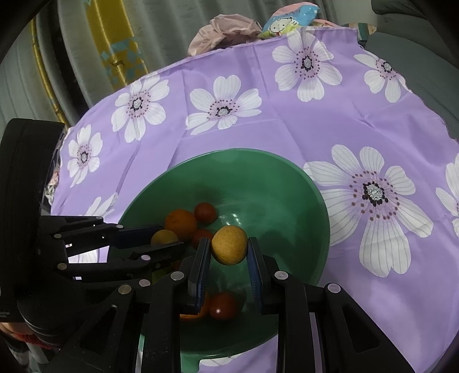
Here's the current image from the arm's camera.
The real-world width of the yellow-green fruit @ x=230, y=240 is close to 0.022 metres.
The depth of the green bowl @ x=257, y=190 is 0.210 metres.
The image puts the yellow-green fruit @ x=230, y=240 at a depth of 0.109 metres.
